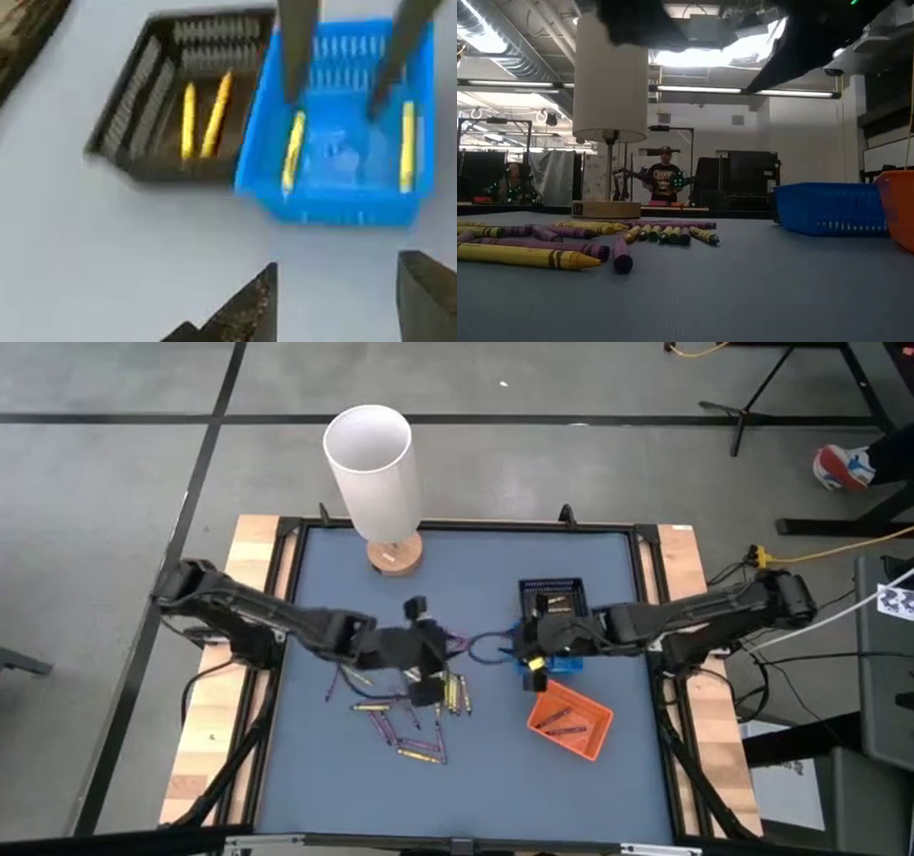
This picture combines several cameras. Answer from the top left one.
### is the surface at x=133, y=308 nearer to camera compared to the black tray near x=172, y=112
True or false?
True.

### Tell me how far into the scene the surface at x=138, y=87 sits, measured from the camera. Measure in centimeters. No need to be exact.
From where the picture was taken, the surface at x=138, y=87 is about 44 cm away.

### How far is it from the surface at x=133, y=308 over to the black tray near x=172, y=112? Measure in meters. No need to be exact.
Between the surface at x=133, y=308 and the black tray near x=172, y=112, the distance is 0.17 m.

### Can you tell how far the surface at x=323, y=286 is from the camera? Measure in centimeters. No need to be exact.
The distance between the lens and the surface at x=323, y=286 is 33 cm.

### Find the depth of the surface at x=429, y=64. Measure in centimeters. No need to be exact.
In this image, the depth of the surface at x=429, y=64 is roughly 34 cm.

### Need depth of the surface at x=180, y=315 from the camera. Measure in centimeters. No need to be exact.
The surface at x=180, y=315 lies at roughly 35 cm from the camera.

